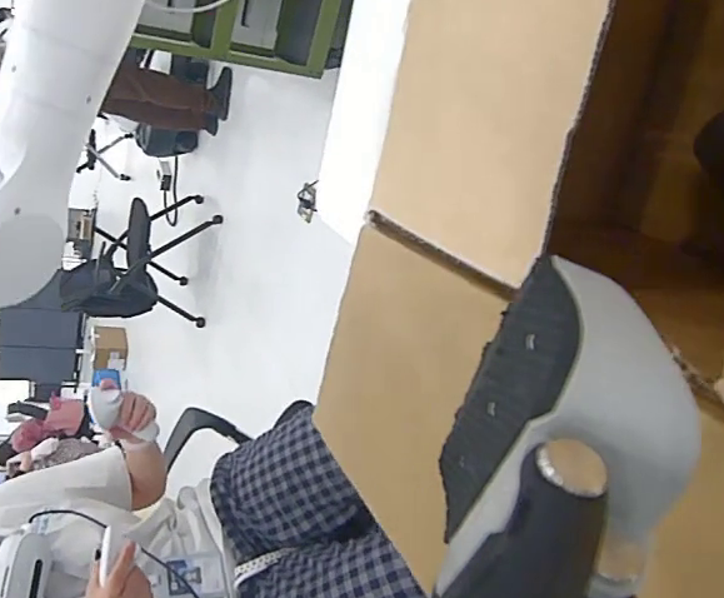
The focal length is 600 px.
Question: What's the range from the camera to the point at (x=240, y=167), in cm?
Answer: About 275.7 centimeters from the camera.

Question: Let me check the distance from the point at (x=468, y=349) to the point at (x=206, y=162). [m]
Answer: They're about 3.205 meters apart.

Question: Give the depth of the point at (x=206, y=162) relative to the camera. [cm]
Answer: Close to 321.2 centimeters.

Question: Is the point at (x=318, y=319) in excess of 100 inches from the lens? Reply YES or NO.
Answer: NO

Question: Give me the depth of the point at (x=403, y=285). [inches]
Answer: The depth is 10.7 inches.

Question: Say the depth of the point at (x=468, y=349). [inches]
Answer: 9.3 inches, roughly.

